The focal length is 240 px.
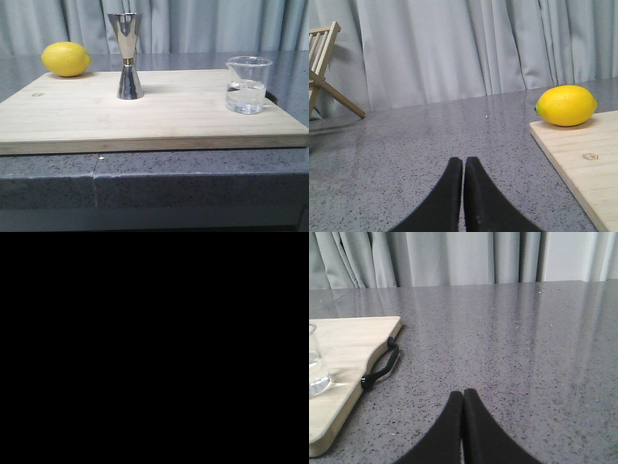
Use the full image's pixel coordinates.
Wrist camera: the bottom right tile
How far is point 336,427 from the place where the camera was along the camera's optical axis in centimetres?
19.6

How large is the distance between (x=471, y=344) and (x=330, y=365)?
184 millimetres

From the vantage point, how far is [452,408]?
0.307ft

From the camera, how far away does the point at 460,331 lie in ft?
1.302

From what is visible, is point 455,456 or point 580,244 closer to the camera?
point 455,456

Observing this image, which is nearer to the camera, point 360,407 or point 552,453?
point 552,453

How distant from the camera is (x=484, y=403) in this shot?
23.4 centimetres

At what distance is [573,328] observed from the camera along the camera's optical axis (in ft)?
1.283

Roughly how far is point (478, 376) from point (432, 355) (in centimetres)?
8.2

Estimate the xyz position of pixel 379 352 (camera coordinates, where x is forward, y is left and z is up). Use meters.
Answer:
(0.320, 0.116, -0.013)

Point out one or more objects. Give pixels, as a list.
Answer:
- black strap handle (381, 367)

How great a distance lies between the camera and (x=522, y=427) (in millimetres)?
204

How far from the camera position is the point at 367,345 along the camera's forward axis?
1.055 ft

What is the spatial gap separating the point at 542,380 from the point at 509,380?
36mm

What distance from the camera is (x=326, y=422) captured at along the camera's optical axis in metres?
0.192

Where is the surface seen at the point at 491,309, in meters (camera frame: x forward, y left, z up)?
(0.494, -0.055, 0.069)

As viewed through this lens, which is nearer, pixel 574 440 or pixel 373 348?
pixel 574 440

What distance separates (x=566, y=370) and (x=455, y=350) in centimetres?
14.6
